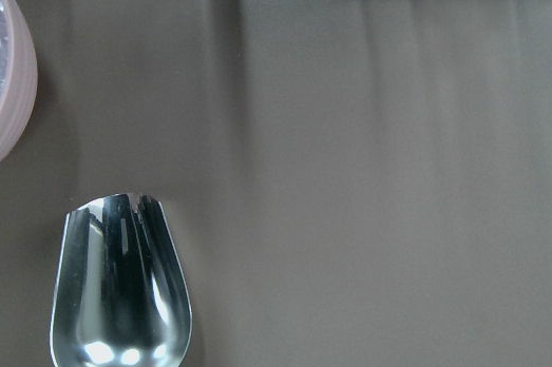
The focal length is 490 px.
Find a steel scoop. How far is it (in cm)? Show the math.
Location: (121, 311)
Opposite edges: (53, 307), (190, 323)
Apparent size = √((190 - 53)² + (323 - 307)²) = 138 px
True size ≈ 9.6 cm
Distance from the camera = focal length × true size / apparent size = 490 × 9.6 / 138 = 34.1 cm
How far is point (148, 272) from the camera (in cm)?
35.4
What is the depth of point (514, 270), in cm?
39.1
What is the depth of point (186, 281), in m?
0.38
